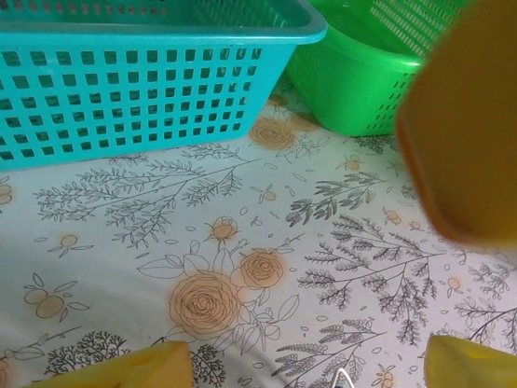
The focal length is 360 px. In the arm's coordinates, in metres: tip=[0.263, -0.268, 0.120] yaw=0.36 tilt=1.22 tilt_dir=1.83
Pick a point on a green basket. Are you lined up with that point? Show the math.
Green basket: at (352, 76)
Spot straight below the gripper: below the image
Error right in the image ≈ 0.045 m
Error up in the image ≈ 0.231 m
Image right, in the arm's axes = (cos(yaw), sin(yaw)) = (cos(0.36), sin(0.36)) = (0.936, 0.352)
Image up, in the arm's axes = (-sin(yaw), cos(yaw)) = (-0.352, 0.936)
Move = error right × image right + error up × image up = 0.045 × (0.936, 0.352) + 0.231 × (-0.352, 0.936) = (-0.039, 0.232) m
Goal = tip + move = (0.263, -0.268) + (-0.039, 0.232) = (0.224, -0.036) m
Length of the move = √((-0.039)² + 0.232²) = 0.235 m
Lined up (within 0.02 m)? 0.235 ≥ 0.02, so no
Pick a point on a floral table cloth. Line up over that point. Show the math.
Floral table cloth: at (280, 249)
Spot straight below the gripper: below the image
Error right in the image ≈ 0.008 m
Error up in the image ≈ 0.116 m
Image right, in the arm's axes = (cos(yaw), sin(yaw)) = (cos(0.36), sin(0.36)) = (0.936, 0.352)
Image up, in the arm's axes = (-sin(yaw), cos(yaw)) = (-0.352, 0.936)
Move = error right × image right + error up × image up = 0.008 × (0.936, 0.352) + 0.116 × (-0.352, 0.936) = (-0.033, 0.111) m
Goal = tip + move = (0.263, -0.268) + (-0.033, 0.111) = (0.230, -0.157) m
Length of the move = √((-0.033)² + 0.111²) = 0.116 m
Already lined up (within 0.02 m)? 0.116 ≥ 0.02, so no
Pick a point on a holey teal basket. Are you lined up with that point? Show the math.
Holey teal basket: at (104, 78)
Spot straight below the gripper: below the image
Error right in the image ≈ -0.106 m
Error up in the image ≈ 0.153 m
Image right, in the arm's axes = (cos(yaw), sin(yaw)) = (cos(0.36), sin(0.36)) = (0.936, 0.352)
Image up, in the arm's axes = (-sin(yaw), cos(yaw)) = (-0.352, 0.936)
Move = error right × image right + error up × image up = -0.106 × (0.936, 0.352) + 0.153 × (-0.352, 0.936) = (-0.153, 0.106) m
Goal = tip + move = (0.263, -0.268) + (-0.153, 0.106) = (0.110, -0.162) m
Length of the move = √((-0.153)² + 0.106²) = 0.186 m
Lined up (within 0.02 m)? 0.186 ≥ 0.02, so no
